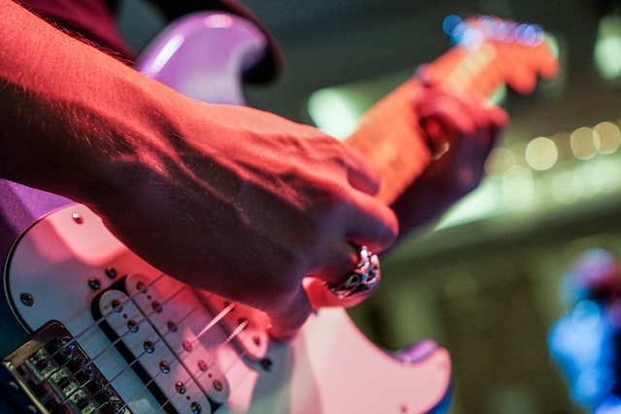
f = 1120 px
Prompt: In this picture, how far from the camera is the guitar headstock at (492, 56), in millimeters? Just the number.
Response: 1154

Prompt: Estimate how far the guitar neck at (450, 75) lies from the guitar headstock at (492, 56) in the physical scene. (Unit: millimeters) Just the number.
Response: 114

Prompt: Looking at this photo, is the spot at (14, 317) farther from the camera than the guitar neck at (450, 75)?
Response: no

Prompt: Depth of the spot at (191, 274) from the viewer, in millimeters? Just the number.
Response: 550

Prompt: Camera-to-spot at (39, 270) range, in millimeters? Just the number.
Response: 563

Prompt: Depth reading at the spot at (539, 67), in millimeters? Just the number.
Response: 1258

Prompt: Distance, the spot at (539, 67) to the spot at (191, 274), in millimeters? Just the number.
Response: 798

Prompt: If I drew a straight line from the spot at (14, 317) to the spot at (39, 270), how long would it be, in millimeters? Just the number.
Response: 31

